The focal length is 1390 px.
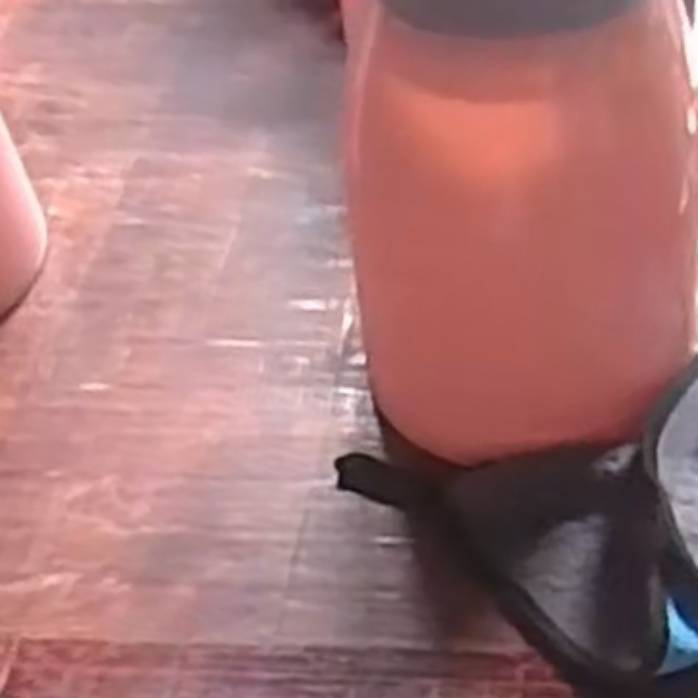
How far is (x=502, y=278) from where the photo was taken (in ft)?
1.619

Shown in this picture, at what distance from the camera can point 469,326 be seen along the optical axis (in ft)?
1.674

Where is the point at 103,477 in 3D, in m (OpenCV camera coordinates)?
(-0.098, 0.051, 0.565)

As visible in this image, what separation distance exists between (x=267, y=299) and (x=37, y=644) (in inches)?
7.48

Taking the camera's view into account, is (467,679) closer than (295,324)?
Yes

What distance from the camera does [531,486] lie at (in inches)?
20.74

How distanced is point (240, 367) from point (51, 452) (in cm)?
8.5

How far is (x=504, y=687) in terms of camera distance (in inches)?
18.57

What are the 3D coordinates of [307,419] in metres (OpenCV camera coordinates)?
(-0.017, 0.029, 0.573)

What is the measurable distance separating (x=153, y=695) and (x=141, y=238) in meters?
0.254

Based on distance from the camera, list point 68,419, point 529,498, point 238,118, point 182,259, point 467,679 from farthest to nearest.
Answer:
point 238,118, point 182,259, point 68,419, point 529,498, point 467,679

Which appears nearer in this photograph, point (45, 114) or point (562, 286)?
point (562, 286)

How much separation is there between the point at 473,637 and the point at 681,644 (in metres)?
0.080

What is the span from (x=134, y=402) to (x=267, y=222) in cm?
12.3

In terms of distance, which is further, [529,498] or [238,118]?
[238,118]

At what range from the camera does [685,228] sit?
1.671ft

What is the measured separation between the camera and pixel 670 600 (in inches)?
17.47

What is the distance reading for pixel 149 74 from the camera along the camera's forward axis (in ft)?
2.530

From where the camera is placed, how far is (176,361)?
1.995 feet

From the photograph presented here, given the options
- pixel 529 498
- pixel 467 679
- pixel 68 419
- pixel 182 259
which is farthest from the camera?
pixel 182 259

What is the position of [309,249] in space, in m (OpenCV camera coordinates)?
(-0.018, -0.046, 0.649)

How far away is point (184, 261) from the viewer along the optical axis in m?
0.658

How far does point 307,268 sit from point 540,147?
0.637 ft
